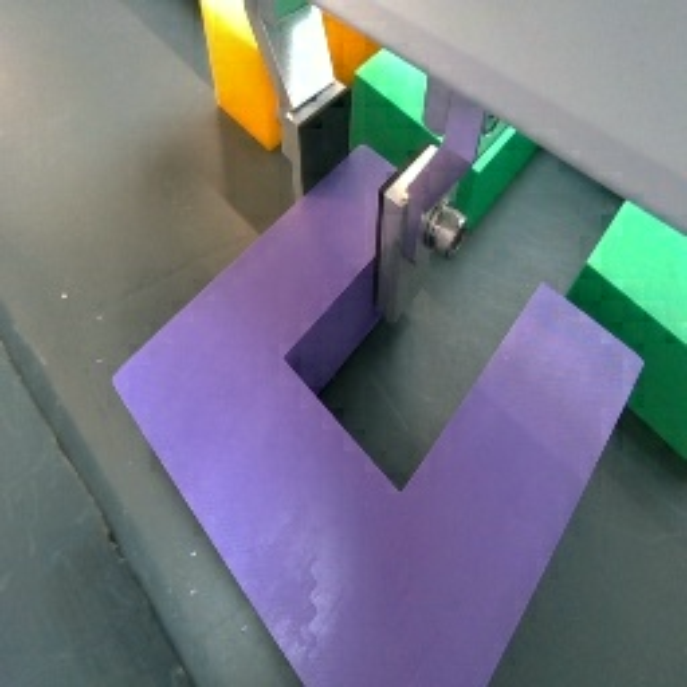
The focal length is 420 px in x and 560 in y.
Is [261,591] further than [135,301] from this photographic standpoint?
No

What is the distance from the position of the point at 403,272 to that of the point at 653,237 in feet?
0.27

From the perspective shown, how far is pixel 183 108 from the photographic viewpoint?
200 mm

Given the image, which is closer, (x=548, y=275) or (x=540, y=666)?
(x=540, y=666)

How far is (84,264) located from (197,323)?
0.07 metres

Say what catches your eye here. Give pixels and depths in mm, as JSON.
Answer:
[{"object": "yellow block", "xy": [242, 68], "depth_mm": 172}]

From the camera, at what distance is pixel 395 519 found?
0.10 metres

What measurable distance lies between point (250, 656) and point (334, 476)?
44 millimetres

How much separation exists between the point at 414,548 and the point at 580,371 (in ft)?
0.21

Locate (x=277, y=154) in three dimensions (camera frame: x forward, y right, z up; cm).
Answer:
(18.9, -2.6, 6.4)

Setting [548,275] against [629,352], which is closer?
[629,352]

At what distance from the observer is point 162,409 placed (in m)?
0.12

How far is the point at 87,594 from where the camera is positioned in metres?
0.10

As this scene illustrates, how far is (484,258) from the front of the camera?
16.9 cm

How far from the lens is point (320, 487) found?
10.7 cm

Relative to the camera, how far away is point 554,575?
122 millimetres

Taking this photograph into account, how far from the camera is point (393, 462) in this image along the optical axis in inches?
5.29

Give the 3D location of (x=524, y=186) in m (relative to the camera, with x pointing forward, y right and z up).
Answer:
(0.186, 0.084, 0.052)
